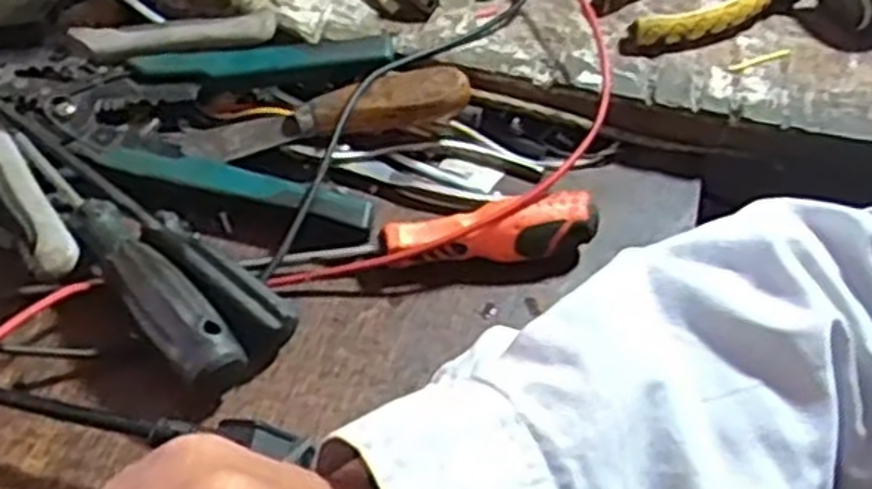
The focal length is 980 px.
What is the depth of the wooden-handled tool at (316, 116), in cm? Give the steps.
Edge pixels: (166, 141), (470, 89)
True span across the view: about 14.3 cm
Apparent span = sqrt((470 - 166)^2 + (141 - 89)^2) = 308 px
Depth = focal length * true span / apparent span = 980 * 14.3 / 308 = 45.5 cm
